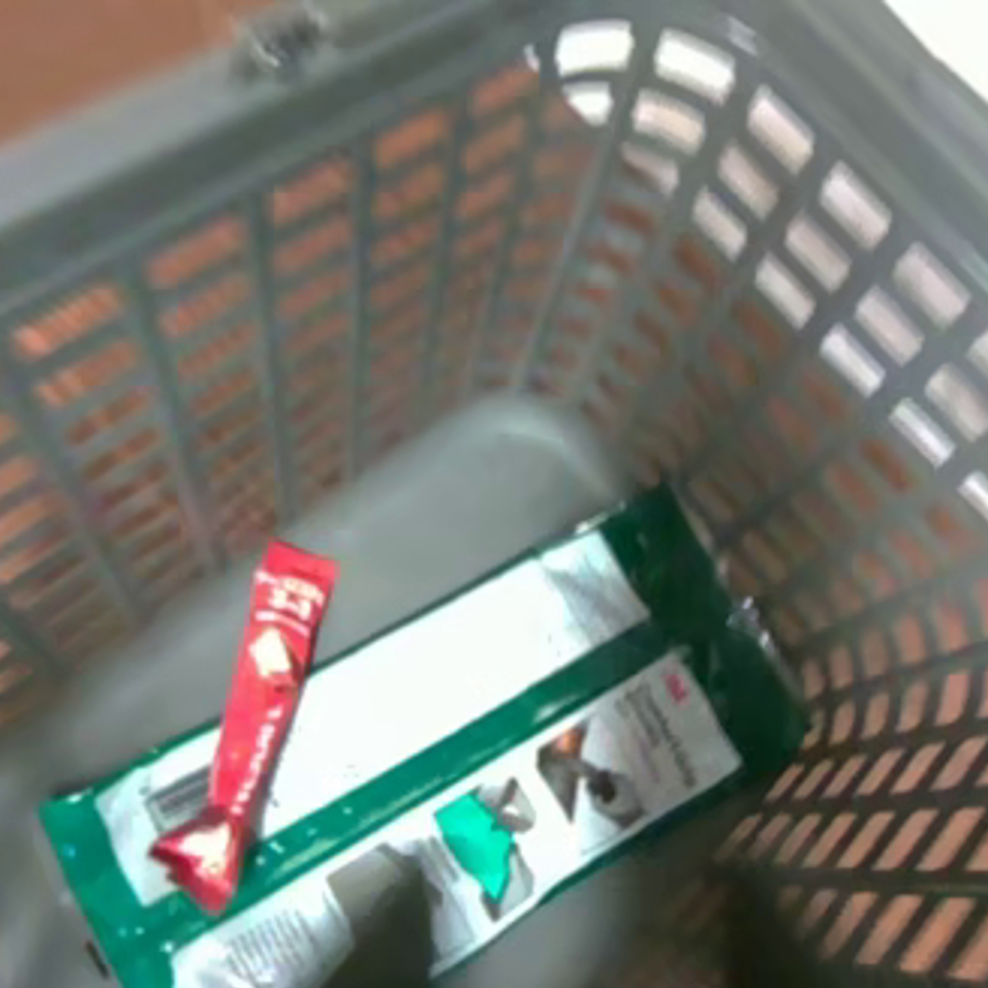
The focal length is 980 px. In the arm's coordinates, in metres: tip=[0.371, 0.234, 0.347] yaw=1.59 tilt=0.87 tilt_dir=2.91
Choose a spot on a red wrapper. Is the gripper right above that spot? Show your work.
Red wrapper: pixel (206, 847)
Spot straight below the gripper: (336, 916)
Offset right in the picture ≈ -0.052 m
Offset up in the picture ≈ 0.024 m
Picture right, in the arm's axes = (cos(yaw), sin(yaw)) = (cos(1.59), sin(1.59)) = (-0.019, 1.000)
Picture up, in the arm's axes = (-sin(yaw), cos(yaw)) = (-1.000, -0.019)
Move = offset right * picture right + offset up * picture up = -0.052 * (-0.019, 1.000) + 0.024 * (-1.000, -0.019) = (-0.023, -0.052) m
Goal = tip + move = (0.371, 0.234) + (-0.023, -0.052) = (0.348, 0.182) m
Distance to move = sqrt((-0.023)^2 + (-0.052)^2) = 0.057 m
Lined up (within 0.02 m)? 0.057 >= 0.02, so no
